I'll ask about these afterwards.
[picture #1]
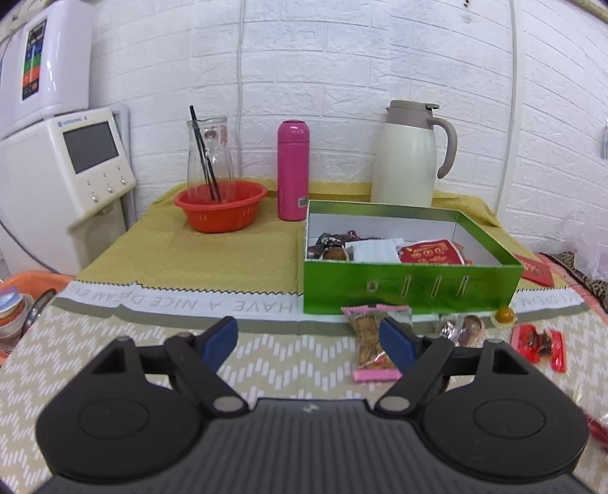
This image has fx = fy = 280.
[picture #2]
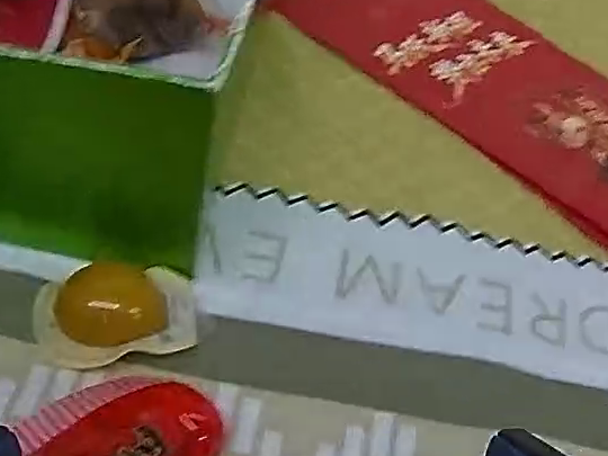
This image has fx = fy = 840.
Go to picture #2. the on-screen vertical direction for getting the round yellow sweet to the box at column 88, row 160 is up
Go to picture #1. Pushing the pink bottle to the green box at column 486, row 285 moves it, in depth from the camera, closer
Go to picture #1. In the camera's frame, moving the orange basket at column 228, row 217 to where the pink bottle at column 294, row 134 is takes 0.114 metres to the right, 0.159 metres up and 0.018 metres forward.
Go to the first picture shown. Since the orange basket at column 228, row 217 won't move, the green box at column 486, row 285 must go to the left in the image to meet it.
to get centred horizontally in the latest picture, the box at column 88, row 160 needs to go right.
